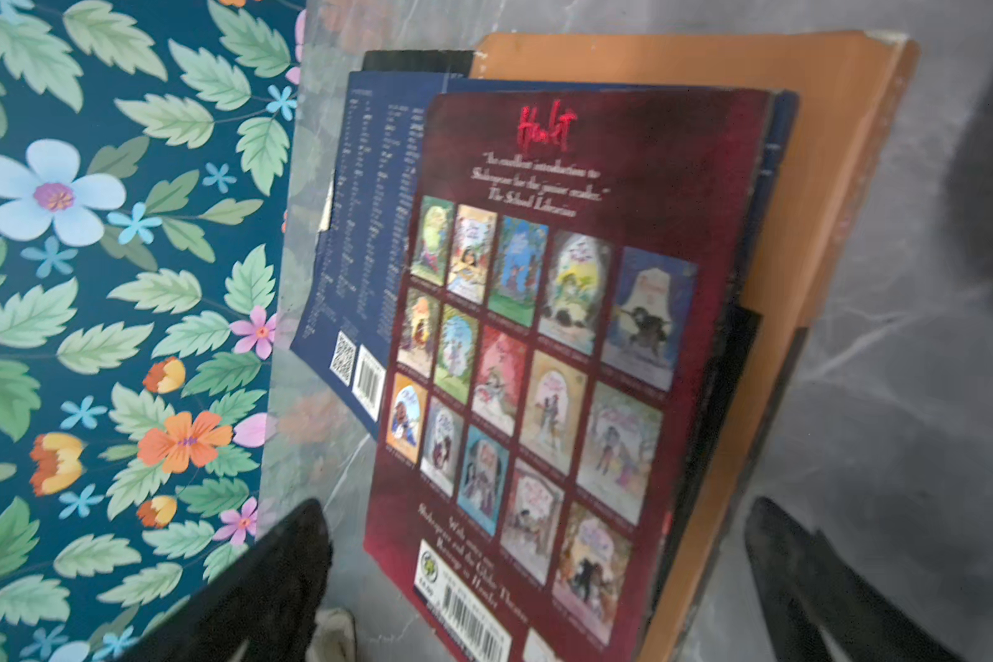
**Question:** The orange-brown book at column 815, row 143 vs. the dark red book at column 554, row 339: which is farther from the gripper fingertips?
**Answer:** The orange-brown book.

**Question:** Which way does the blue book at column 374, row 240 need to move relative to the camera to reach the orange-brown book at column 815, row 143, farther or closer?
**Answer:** Closer.

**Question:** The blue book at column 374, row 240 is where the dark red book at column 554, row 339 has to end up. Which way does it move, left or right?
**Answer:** Left.

